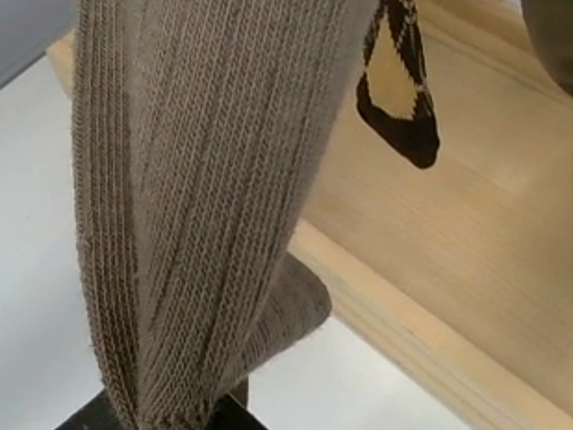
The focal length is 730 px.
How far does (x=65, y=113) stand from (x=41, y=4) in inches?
6.67

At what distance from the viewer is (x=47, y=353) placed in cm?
44.9

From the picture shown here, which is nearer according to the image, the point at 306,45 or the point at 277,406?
the point at 306,45

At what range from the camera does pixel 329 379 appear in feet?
1.389

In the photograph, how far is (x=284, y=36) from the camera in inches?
2.96

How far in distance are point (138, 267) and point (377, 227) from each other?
15.81 inches

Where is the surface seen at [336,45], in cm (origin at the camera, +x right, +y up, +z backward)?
(0.5, 1.7, -7.7)

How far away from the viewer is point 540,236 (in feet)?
1.519

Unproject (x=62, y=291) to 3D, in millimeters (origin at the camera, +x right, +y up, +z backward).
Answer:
(-152, -52, -477)

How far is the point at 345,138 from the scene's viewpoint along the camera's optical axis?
525 millimetres

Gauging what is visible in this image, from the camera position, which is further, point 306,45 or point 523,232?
point 523,232

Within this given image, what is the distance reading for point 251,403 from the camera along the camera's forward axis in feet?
1.374

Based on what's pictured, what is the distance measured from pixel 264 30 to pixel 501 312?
388mm

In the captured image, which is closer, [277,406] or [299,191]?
[299,191]

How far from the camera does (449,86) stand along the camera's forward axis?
1.784ft

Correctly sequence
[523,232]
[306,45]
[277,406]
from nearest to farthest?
[306,45] → [277,406] → [523,232]

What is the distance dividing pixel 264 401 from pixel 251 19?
14.50 inches

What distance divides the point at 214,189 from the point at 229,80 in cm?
1.2

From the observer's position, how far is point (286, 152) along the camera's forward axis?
8.0cm

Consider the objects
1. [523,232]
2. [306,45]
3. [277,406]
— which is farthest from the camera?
[523,232]

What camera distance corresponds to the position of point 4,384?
438 millimetres

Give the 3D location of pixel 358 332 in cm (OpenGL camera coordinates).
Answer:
(4.1, -7.0, -43.5)
